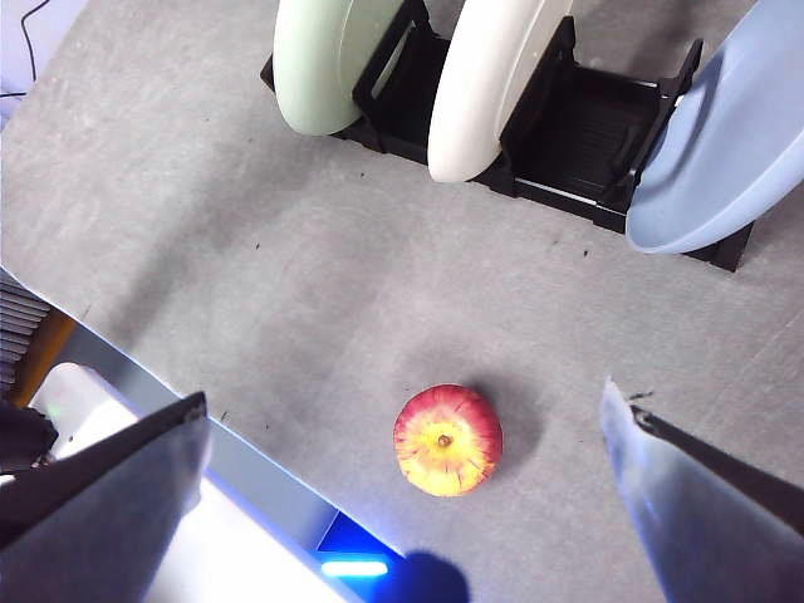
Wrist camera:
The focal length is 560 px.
Along where the gripper points, the separation between its tips and the rack at pixel [565, 126] is 36.0 centimetres.
To line the gripper up with the rack at pixel [565, 126], it should move 12.5 centimetres right and 3.7 centimetres up.
